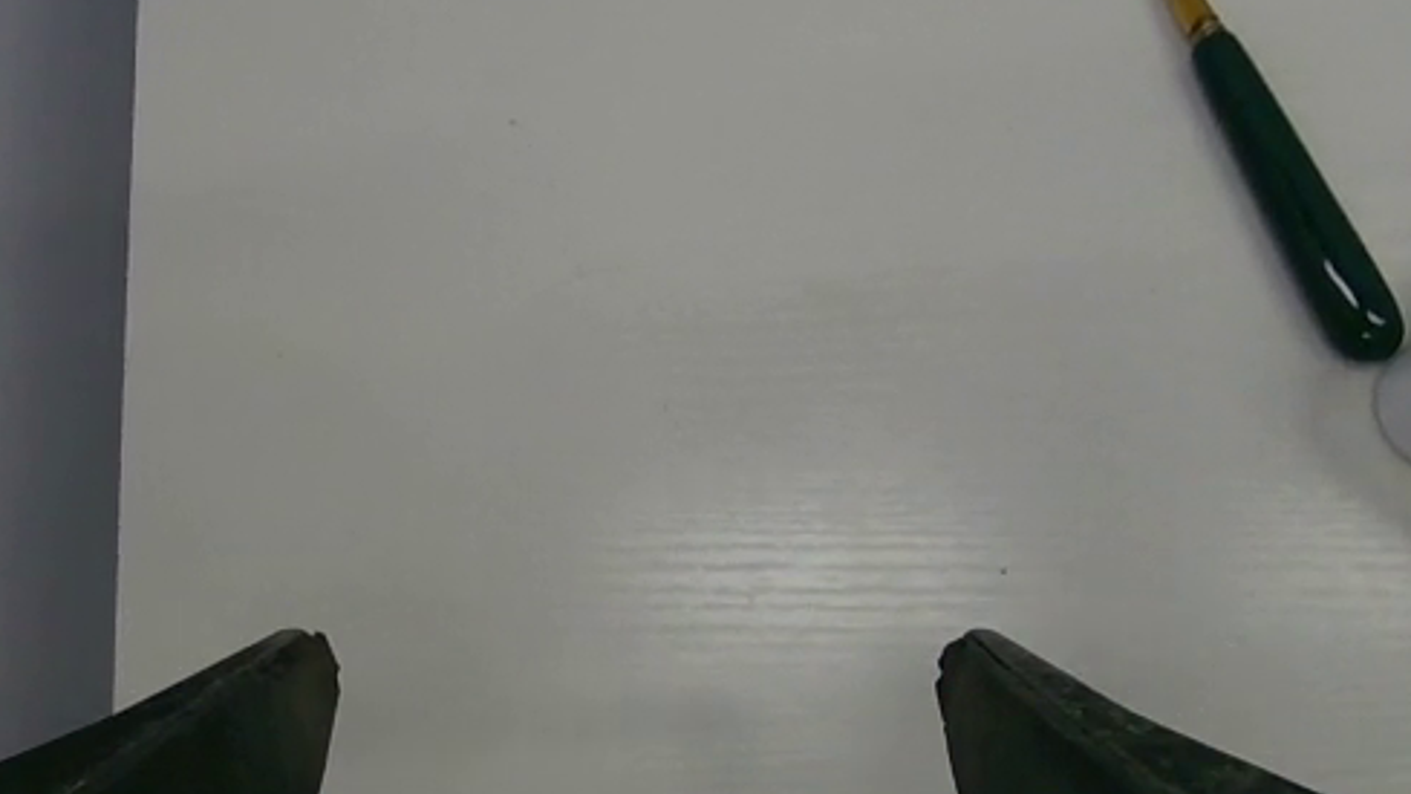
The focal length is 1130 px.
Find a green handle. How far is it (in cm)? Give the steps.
Position in the image: (1343, 284)
Endpoints: (1203, 38), (1385, 360)
Size in pixels = √((1385 - 1203)² + (360 - 38)²) = 370 px
Real size ≈ 8.5 cm
Distance = focal length · real size / size in pixels = 1130 · 8.5 / 370 = 26.0 cm
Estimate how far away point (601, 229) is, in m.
0.292
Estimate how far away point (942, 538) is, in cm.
26.6
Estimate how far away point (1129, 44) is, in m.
0.269
